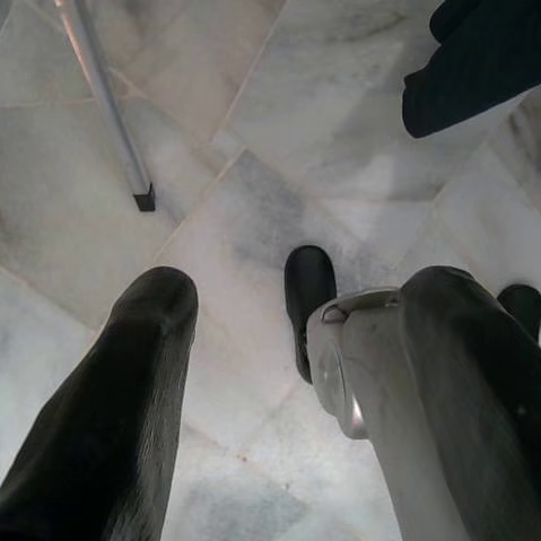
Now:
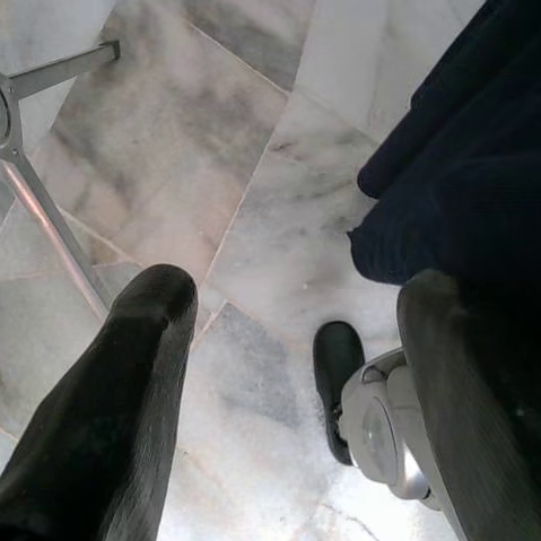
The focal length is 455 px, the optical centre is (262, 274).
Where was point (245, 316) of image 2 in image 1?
[264, 166]
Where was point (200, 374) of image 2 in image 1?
[213, 223]
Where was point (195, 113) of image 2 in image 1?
out of view
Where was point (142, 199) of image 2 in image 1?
[158, 26]
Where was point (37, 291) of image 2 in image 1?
[39, 123]
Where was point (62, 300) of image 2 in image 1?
[66, 135]
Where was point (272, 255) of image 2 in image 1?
[297, 102]
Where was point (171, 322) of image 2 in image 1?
on the gripper
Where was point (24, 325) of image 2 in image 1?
[24, 160]
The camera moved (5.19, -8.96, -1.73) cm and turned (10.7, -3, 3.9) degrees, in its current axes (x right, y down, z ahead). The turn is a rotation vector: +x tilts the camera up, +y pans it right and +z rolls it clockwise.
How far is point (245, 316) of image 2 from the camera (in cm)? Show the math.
In image 1: (264, 166)
Lens distortion: small
Without the rotation = (264, 166) rotated by (-10.7, 3, -3.9) degrees = (283, 252)
Parallax in y = 252 - 316 = -64 px
Pixels from centre = 252 - 274 = -22 px
Depth = (focal length * move down - pixels from centre * move ahead) / parallax = (455 * (-8.96) - (-22) * (-1.73)) / (-64) = (-4076.8 - 38.06) / (-64) = -4114.86 / (-64) = 64.3 cm
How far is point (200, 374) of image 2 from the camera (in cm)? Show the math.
In image 1: (213, 223)
Lens distortion: small
Without the rotation = (213, 223) rotated by (-10.7, 3, -3.9) degrees = (237, 311)
Parallax in y = 311 - 374 = -63 px
Pixels from centre = 311 - 274 = 37 px
Depth = (focal length * move down - pixels from centre * move ahead) / parallax = (455 * (-8.96) - 37 * (-1.73)) / (-63) = (-4076.8 - (-64.01)) / (-63) = -4012.79 / (-63) = 63.7 cm
